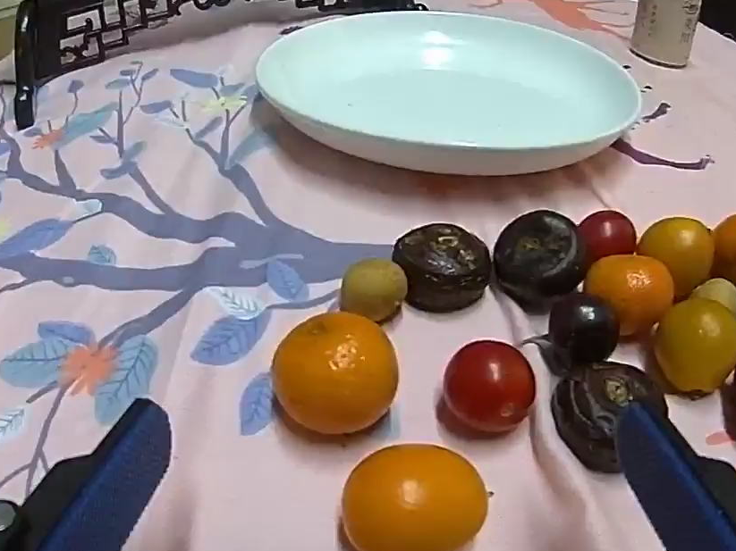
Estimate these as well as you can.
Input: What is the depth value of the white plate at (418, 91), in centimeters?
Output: Looks like 37.9 centimeters.
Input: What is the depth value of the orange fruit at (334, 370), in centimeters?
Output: Looks like 16.2 centimeters.
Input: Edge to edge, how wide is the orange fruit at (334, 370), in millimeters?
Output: 40 millimeters, roughly.
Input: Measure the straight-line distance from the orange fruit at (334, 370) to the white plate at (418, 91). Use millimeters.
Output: It comes to 265 millimeters.
